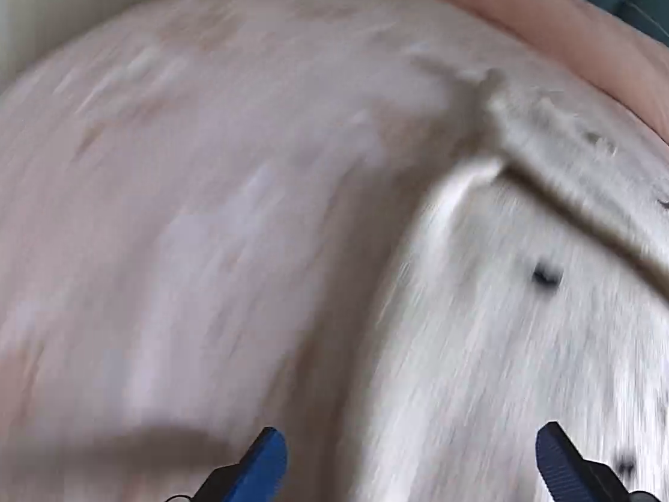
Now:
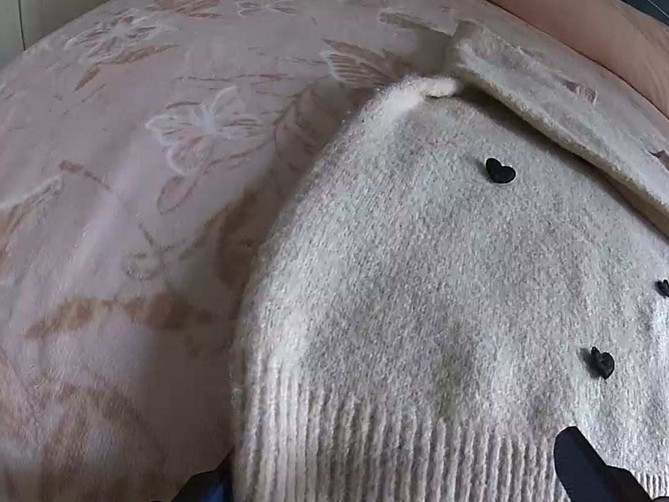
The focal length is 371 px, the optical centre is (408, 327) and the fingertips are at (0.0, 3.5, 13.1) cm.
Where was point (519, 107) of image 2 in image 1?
[562, 193]
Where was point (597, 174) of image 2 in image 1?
[626, 256]
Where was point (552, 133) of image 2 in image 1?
[589, 219]
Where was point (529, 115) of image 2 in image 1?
[570, 200]
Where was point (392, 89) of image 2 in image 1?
[442, 184]
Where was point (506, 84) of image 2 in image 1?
[545, 160]
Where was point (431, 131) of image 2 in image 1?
[483, 235]
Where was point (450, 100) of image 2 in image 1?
[493, 187]
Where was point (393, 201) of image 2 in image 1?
[460, 337]
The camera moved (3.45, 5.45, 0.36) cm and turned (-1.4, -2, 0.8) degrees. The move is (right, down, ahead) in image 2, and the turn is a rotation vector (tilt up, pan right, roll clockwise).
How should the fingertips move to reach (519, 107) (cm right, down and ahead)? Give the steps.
Match in image 1: (562, 193)
Lens distortion: too large to triangulate
Depth ≈ 23.0 cm
Right of the camera ≈ 8.2 cm
Down from the camera ≈ -16.2 cm
From the fingertips = (right, down, depth) - fingertips = (8.2, -16.2, 23.0) - (0.0, 3.5, 13.1) = (8.2, -19.7, 9.9) cm
If I closed now, would that point be between the fingertips? no
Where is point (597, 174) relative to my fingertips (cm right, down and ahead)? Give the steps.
Match in image 1: (626, 256)
Lens distortion: too large to triangulate
Depth ≈ 26.0 cm
Right of the camera ≈ 15.7 cm
Down from the camera ≈ -12.8 cm
From the fingertips = (right, down, depth) - fingertips = (15.7, -12.8, 26.0) - (0.0, 3.5, 13.1) = (15.7, -16.3, 12.9) cm
If I closed now, would that point be between the fingertips? no
